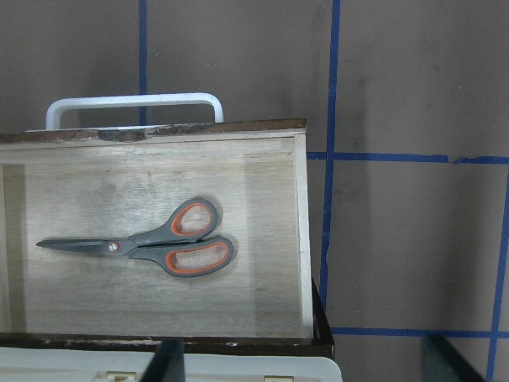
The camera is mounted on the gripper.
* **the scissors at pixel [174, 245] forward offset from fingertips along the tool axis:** 0.238 m.
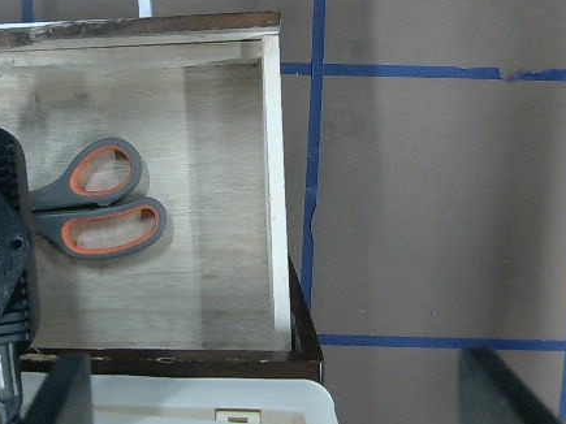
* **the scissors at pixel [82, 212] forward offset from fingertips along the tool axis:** 0.230 m.
